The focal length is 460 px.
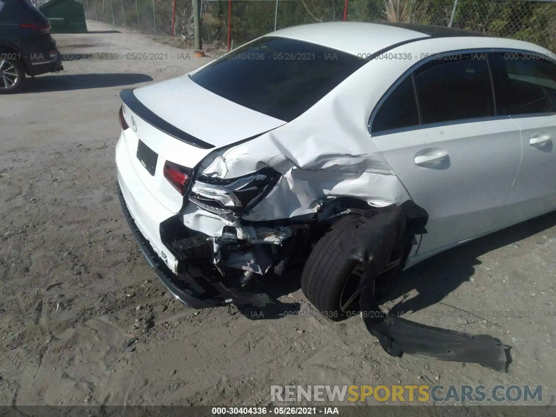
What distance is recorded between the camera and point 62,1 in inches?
760

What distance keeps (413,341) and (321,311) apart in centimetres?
60

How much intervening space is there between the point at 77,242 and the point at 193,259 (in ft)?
5.10

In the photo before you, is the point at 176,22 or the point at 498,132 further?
the point at 176,22

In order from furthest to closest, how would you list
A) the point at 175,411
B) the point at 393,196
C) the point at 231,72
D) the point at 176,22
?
the point at 176,22 → the point at 231,72 → the point at 393,196 → the point at 175,411

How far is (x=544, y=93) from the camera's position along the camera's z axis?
3.79 meters

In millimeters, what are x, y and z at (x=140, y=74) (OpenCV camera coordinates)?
(-3265, -3182, 10953)

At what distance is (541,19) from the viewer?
9266mm

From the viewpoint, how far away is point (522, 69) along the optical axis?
3643 mm

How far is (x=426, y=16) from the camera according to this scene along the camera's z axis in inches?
414

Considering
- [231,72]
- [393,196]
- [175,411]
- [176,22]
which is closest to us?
[175,411]

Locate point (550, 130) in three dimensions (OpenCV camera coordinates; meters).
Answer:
(2.16, -0.62, 3.65)

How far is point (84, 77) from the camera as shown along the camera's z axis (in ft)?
34.2

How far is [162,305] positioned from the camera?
10.2ft

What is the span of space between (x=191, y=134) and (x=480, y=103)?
7.01 feet

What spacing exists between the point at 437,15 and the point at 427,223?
8978 mm

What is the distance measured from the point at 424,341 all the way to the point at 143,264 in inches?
81.9

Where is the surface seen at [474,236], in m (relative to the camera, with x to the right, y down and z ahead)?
(1.52, 0.21, 3.57)

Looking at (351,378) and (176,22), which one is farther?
(176,22)

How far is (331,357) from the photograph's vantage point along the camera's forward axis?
281cm

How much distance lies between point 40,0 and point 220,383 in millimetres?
37284

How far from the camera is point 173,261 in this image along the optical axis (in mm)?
2590

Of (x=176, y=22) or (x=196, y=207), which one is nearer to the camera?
(x=196, y=207)
